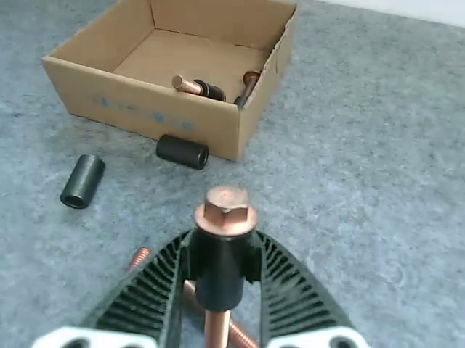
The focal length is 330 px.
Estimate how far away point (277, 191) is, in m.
0.23
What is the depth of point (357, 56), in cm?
32.6
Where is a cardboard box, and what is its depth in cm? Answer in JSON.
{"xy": [146, 109], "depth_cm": 23.0}
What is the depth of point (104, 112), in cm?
25.2
